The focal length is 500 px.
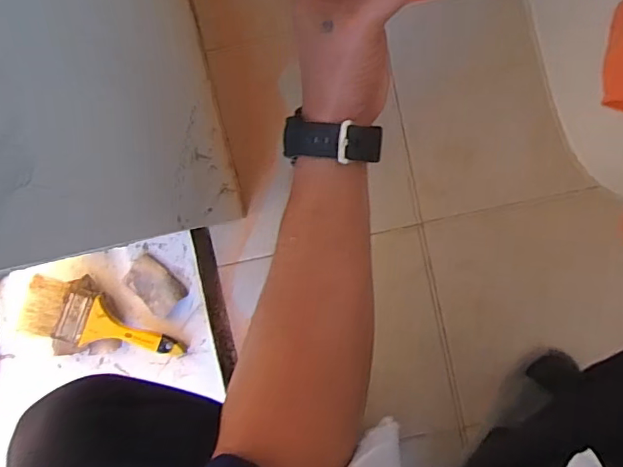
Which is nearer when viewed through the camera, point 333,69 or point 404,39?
point 333,69

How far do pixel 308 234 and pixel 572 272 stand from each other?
54.1cm

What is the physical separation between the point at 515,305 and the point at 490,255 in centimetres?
8.6

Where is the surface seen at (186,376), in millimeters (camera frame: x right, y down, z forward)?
(-182, 209, 734)

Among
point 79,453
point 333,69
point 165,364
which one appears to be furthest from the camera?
point 165,364

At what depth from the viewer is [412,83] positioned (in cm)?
68.6

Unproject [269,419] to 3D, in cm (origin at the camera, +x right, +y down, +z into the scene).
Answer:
(-2.8, 12.6, 33.9)

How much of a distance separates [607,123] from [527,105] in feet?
0.338

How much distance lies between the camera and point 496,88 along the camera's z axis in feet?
2.257

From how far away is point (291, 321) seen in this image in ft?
1.122

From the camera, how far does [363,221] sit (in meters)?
0.347

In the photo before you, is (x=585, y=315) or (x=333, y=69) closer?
(x=333, y=69)

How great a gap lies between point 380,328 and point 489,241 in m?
0.200

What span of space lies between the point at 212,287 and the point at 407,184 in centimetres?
32.2

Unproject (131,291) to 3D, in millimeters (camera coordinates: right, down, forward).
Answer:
(-263, 84, 733)

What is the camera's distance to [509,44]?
0.674m

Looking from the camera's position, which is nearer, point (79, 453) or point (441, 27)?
point (79, 453)

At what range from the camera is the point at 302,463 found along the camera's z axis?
0.332 meters

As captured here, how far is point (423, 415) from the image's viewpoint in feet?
2.410

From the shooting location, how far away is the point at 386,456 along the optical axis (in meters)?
0.339

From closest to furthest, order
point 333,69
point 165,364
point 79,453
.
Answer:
point 333,69 → point 79,453 → point 165,364

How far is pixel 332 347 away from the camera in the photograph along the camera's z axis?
342 mm

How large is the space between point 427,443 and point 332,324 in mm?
489
